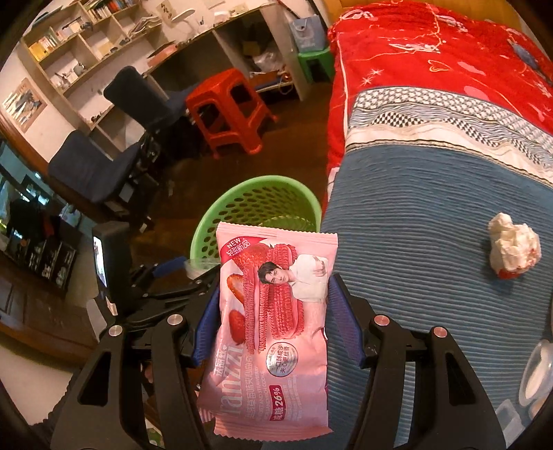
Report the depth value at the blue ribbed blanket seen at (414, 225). 17.2 centimetres
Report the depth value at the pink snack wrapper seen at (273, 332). 9.8 centimetres
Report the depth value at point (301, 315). 10.5 centimetres
